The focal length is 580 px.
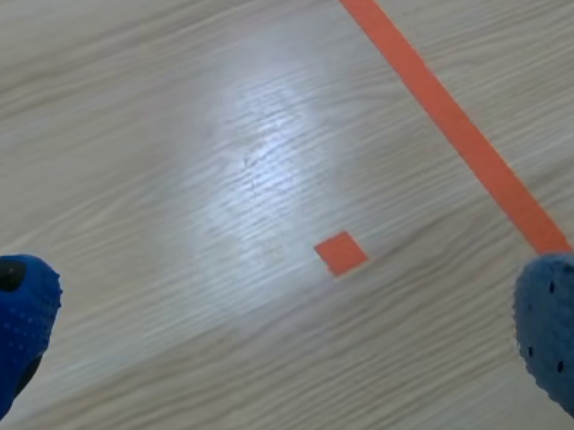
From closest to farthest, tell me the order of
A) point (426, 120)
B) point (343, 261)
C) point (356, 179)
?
point (343, 261)
point (356, 179)
point (426, 120)

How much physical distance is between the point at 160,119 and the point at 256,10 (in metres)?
0.099

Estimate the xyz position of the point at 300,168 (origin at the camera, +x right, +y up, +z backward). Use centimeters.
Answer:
(0.7, 2.5, -31.5)

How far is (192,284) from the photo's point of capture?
27.9 cm

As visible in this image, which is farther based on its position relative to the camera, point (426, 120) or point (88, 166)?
point (426, 120)

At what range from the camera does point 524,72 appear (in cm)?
36.3

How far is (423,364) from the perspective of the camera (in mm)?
273

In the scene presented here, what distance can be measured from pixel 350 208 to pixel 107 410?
0.157 m

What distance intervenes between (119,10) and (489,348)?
287mm

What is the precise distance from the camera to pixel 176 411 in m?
0.251

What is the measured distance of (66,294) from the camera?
27.0 cm

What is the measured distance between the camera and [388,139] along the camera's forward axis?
0.330 meters

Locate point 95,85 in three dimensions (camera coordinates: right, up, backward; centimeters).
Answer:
(-11.0, 7.4, -32.8)

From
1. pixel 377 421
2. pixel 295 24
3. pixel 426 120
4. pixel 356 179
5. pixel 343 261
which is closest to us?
pixel 377 421

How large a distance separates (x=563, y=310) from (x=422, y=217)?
215mm

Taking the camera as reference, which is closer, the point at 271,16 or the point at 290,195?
the point at 290,195

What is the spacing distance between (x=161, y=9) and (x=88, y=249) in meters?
0.165

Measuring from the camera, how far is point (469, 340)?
0.921ft

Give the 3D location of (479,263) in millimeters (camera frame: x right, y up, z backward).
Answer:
(98, -25, -300)

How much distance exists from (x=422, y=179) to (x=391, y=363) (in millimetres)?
104

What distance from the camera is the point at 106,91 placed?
1.074ft

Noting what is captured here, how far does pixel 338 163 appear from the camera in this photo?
1.049 ft

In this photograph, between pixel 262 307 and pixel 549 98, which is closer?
pixel 262 307
